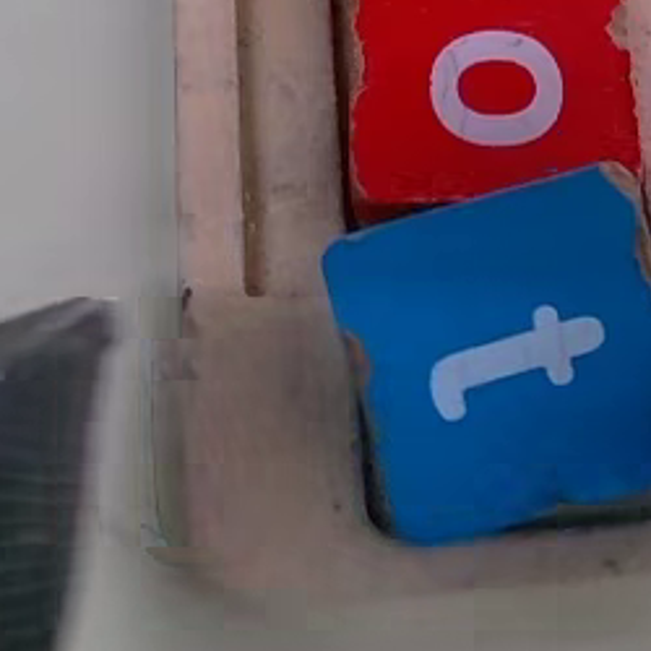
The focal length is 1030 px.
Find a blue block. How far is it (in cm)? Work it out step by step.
Position in the image: (522, 371)
Edge pixels: (472, 202), (555, 509)
Size in pixels = sqrt((555 - 472)^2 + (509 - 202)^2) = 318 px
Real size: about 3.0 cm
Depth = focal length * real size / size in pixels = 1030 * 3.0 / 318 = 9.7 cm
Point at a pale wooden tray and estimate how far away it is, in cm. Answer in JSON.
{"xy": [261, 509], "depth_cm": 10.2}
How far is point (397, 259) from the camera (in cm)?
10.2
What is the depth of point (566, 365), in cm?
9.7
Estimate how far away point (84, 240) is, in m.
0.11
